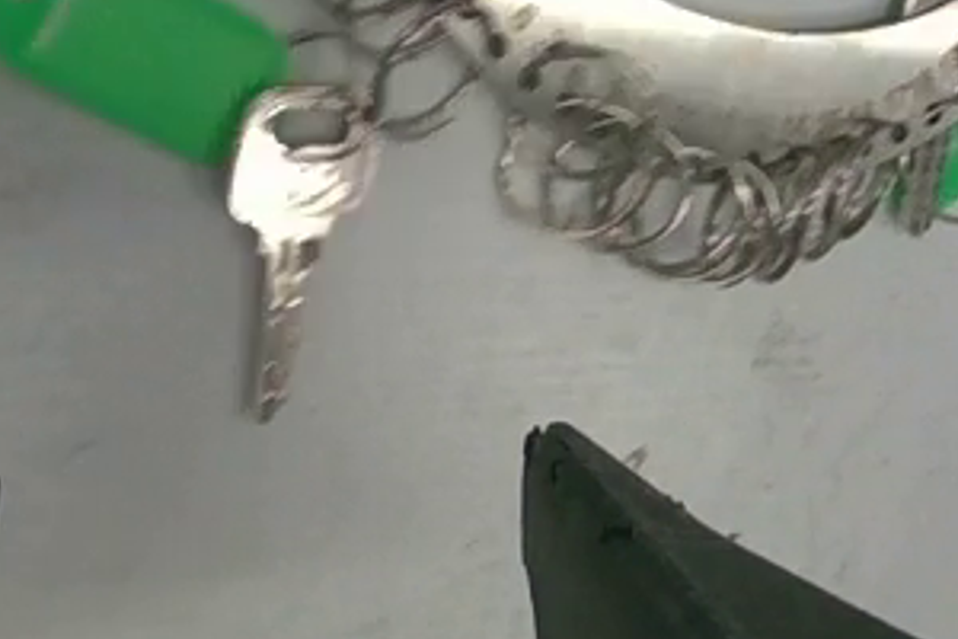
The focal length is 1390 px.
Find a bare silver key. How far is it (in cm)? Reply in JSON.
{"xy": [295, 183], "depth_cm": 20.5}
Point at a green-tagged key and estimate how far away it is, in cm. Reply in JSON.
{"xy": [97, 17], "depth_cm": 18.1}
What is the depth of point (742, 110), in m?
0.235
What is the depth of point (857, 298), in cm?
26.2
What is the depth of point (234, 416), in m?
0.216
